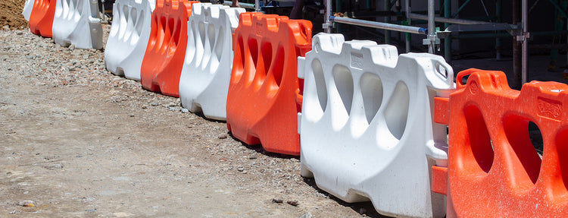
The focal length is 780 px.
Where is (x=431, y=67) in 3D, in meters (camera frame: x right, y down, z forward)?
(0.89, -0.25, 4.71)

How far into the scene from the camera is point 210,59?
28.9 ft

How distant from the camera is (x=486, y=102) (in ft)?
13.6

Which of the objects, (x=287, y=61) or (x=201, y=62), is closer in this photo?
(x=287, y=61)

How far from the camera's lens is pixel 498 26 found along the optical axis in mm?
7949

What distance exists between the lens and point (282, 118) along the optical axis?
6.85 metres

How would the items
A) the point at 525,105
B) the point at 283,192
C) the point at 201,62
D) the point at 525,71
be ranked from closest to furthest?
1. the point at 525,105
2. the point at 283,192
3. the point at 525,71
4. the point at 201,62

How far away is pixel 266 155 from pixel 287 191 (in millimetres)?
1120

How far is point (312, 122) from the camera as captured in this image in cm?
615

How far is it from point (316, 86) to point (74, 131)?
3.23 metres

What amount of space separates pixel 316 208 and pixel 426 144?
1.11m

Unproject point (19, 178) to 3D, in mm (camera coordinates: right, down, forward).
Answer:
(-2120, 552, 6246)

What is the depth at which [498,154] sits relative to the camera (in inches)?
160

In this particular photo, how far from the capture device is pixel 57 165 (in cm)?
667

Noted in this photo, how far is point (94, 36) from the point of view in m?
13.8

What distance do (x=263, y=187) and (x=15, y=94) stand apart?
18.5 feet

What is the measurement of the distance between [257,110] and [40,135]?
2.40 metres

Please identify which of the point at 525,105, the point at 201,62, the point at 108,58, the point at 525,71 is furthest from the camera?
the point at 108,58

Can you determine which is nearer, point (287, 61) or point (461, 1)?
point (287, 61)

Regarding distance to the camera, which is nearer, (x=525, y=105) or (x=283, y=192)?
(x=525, y=105)

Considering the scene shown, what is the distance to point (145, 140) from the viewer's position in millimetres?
7777

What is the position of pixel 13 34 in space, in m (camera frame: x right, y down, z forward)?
(-5.56, -1.52, 16.02)

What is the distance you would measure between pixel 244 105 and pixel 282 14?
910 cm
